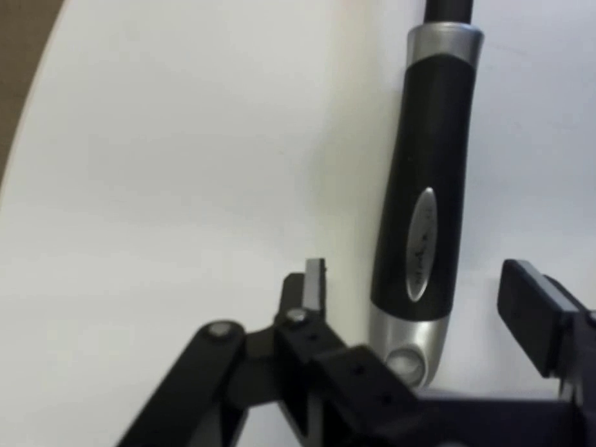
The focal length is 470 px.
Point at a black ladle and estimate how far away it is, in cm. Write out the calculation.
Location: (432, 155)
Endpoints: (386, 187), (464, 196)
Size in the image = sqrt((464 - 386)^2 + (196 - 187)^2) = 79 px
True size: about 2.7 cm
Distance from the camera = focal length * true size / size in the image = 470 * 2.7 / 79 = 16.1 cm
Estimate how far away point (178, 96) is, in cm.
19.5
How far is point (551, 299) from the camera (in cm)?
13.7
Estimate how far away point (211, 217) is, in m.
0.195
